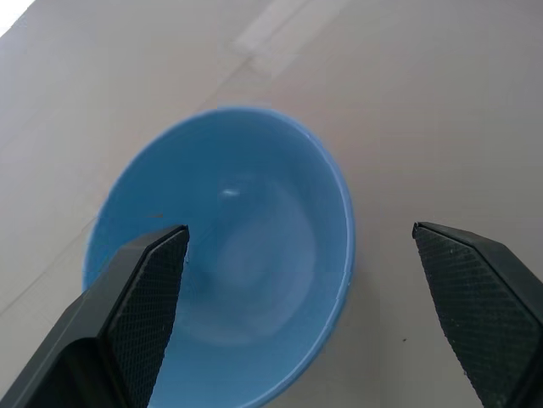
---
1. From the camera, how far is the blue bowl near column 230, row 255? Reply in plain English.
The distance from the camera to the blue bowl near column 230, row 255 is 19.5 cm.
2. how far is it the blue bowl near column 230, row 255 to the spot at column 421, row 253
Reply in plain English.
The spot at column 421, row 253 lies at a distance from the blue bowl near column 230, row 255 of about 11.8 cm.
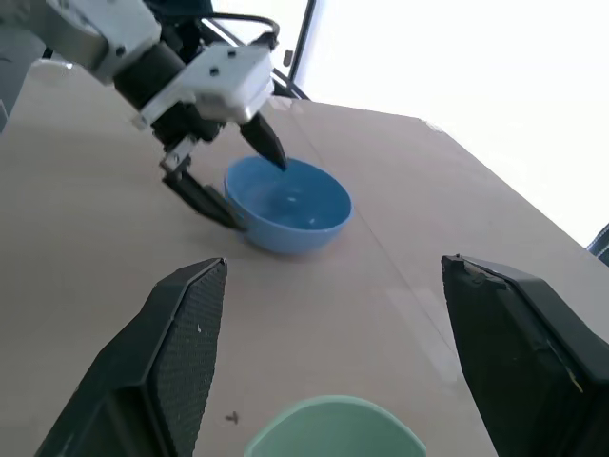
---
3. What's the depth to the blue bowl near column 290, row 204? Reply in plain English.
The picture puts the blue bowl near column 290, row 204 at a depth of 41.6 cm.
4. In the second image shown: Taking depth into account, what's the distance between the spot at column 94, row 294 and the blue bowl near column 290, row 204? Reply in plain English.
The distance separating the spot at column 94, row 294 and the blue bowl near column 290, row 204 is roughly 21.1 cm.
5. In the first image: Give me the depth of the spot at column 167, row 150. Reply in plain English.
As far as I can tell, the spot at column 167, row 150 is 18.4 cm from the camera.
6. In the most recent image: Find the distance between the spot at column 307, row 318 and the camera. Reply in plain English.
The spot at column 307, row 318 appears at a camera distance of 32.9 cm.
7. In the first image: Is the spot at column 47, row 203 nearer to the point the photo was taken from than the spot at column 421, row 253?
no
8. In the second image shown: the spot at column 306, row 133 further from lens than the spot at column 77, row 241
yes
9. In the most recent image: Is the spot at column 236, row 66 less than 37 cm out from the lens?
yes
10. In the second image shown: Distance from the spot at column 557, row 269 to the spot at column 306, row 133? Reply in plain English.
The spot at column 306, row 133 and the spot at column 557, row 269 sit about 43.0 cm from each other.
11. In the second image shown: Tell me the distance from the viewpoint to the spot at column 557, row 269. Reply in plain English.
The scene depth at the spot at column 557, row 269 is 54.5 cm.
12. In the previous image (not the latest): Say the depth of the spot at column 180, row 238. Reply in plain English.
As far as I can tell, the spot at column 180, row 238 is 9.3 cm from the camera.
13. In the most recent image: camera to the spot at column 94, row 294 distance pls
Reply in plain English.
The scene depth at the spot at column 94, row 294 is 28.5 cm.
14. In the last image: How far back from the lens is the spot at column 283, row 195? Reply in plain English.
Looking through the camera, the spot at column 283, row 195 is about 41.4 cm away.
